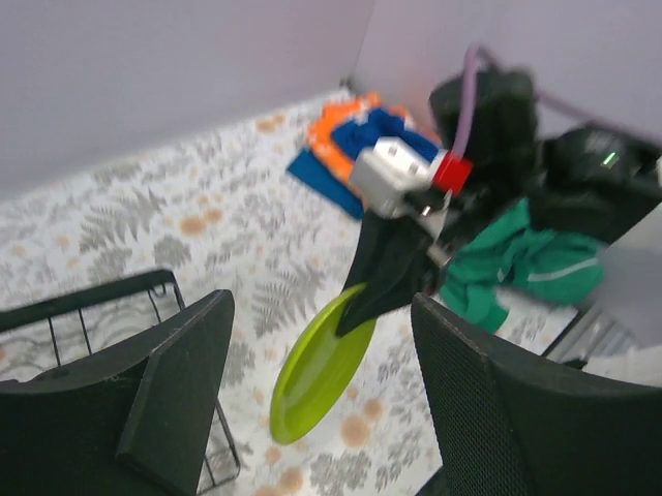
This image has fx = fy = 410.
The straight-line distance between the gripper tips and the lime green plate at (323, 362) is 241 mm.
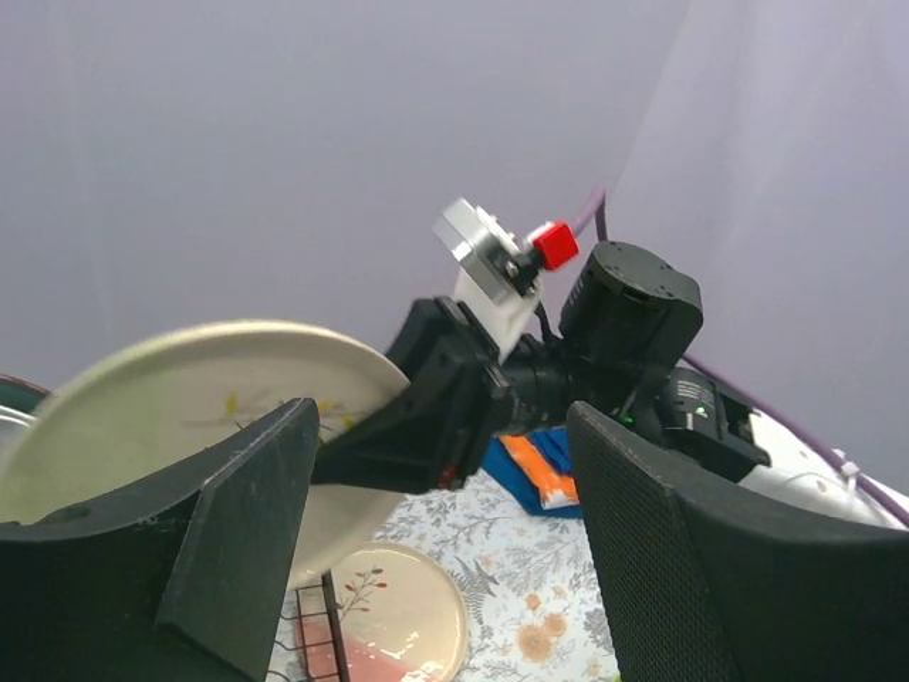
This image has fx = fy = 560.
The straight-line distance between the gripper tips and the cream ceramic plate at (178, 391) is 155 mm.
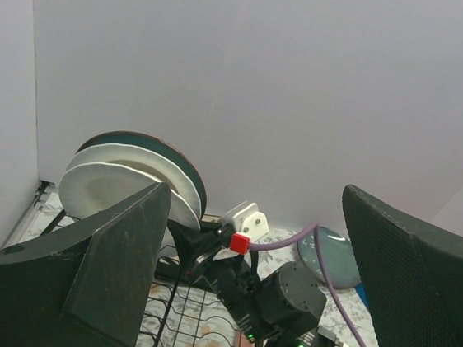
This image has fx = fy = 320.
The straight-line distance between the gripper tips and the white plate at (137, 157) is 336 mm.
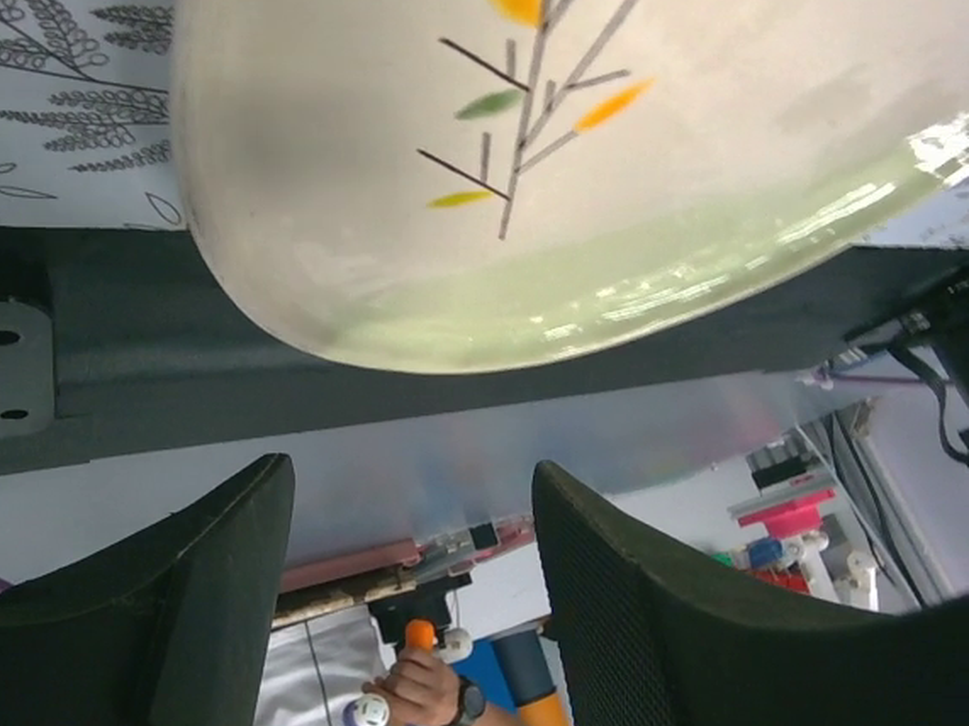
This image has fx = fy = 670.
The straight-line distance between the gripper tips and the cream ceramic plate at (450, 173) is 64 mm.
